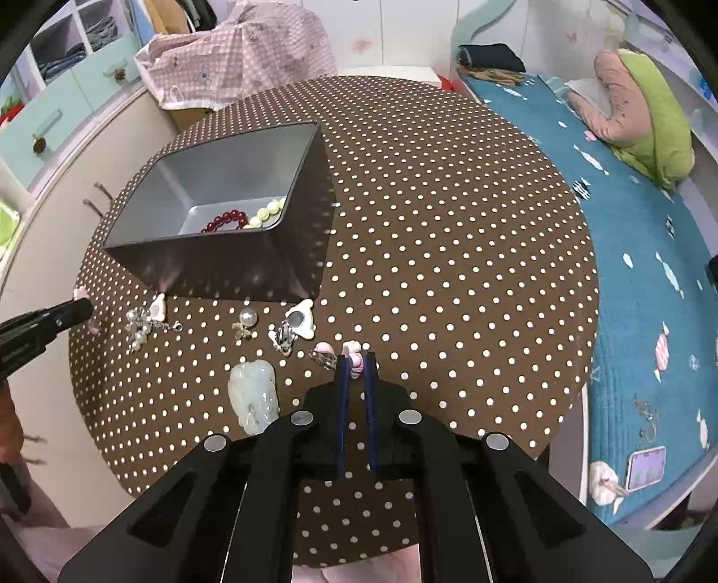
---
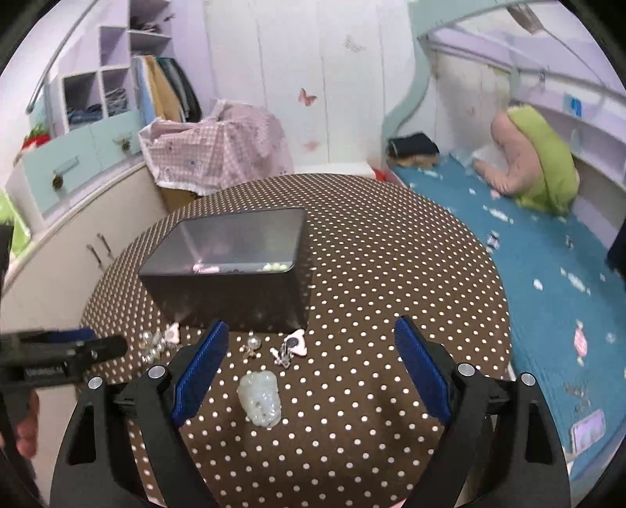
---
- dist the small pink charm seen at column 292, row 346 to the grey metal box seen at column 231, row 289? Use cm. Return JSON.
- {"result_cm": 6.3}
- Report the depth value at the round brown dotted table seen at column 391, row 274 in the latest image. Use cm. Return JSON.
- {"result_cm": 23.9}
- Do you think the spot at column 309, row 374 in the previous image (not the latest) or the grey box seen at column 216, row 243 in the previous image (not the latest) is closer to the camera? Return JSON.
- {"result": "grey box seen at column 216, row 243 in the previous image (not the latest)"}
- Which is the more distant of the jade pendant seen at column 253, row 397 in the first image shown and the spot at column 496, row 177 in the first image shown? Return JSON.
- {"result": "spot at column 496, row 177 in the first image shown"}
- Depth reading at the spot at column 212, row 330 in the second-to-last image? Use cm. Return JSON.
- {"result_cm": 16.8}
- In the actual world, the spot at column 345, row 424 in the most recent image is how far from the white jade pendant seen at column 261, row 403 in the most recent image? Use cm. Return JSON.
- {"result_cm": 5.8}
